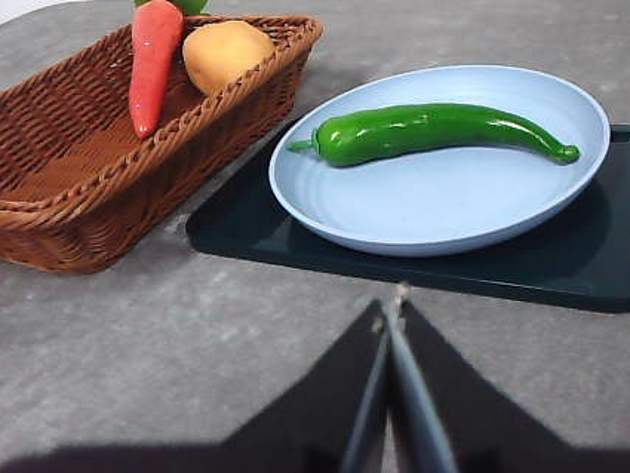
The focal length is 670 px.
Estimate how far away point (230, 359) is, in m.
0.307
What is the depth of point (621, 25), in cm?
57.6
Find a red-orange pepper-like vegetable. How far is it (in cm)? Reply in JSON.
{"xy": [159, 20], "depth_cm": 53.7}
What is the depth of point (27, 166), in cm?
47.9
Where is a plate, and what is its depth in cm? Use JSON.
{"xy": [448, 200], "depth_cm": 38.2}
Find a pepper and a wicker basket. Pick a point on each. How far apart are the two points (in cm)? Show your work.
Pepper: pixel (353, 138), depth ~ 41.4 cm
Wicker basket: pixel (40, 178), depth ~ 47.4 cm
Gap in the image plane ~ 22.5 cm
Depth gap = 47.4 - 41.4 = 6.0 cm
Distance = sqrt(gap in the image plane**2 + depth gap**2) = sqrt(22.5**2 + 6.0**2) = 23.3 cm
